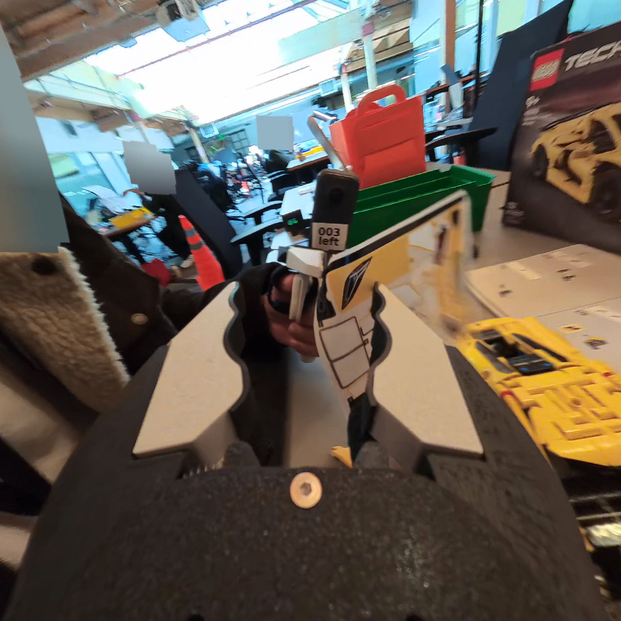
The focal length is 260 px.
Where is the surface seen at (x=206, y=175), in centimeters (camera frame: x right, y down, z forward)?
(-152.1, -196.4, 379.9)

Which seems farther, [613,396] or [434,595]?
[613,396]

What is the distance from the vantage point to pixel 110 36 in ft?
11.67

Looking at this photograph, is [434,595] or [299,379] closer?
[434,595]

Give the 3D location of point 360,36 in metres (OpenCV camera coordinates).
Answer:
(0.951, -5.242, 4.989)

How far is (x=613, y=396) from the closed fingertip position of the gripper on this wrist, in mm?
202

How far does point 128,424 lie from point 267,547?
0.150 feet

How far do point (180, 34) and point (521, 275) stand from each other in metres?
5.19

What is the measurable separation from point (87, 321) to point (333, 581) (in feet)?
0.88

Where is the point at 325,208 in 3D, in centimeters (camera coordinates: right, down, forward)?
(1.6, -10.9, 27.9)

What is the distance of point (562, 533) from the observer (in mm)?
47

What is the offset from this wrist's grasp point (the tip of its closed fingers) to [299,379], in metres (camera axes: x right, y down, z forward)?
(-0.014, 0.105, 0.186)

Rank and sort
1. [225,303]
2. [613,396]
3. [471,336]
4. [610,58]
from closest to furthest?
[225,303] < [613,396] < [471,336] < [610,58]

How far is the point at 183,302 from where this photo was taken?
15.09 inches

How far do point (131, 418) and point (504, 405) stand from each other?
0.321ft

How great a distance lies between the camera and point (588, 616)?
0.04 metres

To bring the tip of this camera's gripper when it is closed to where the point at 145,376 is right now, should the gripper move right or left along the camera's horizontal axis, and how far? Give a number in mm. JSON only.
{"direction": "left", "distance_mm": 49}

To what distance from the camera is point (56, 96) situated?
4415 millimetres

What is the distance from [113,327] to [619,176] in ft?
2.12

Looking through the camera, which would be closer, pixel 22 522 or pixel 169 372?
pixel 169 372

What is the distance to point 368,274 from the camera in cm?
14.6

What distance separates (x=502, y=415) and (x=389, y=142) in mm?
1107

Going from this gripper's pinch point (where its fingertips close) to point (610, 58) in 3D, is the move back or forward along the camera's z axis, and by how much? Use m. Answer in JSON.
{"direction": "forward", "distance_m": 0.167}

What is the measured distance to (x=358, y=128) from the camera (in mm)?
907

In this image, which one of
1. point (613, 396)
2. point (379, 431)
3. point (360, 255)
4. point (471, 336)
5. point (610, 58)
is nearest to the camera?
point (379, 431)

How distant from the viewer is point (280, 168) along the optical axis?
10.741 feet

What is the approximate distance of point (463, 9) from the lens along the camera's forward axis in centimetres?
438.6
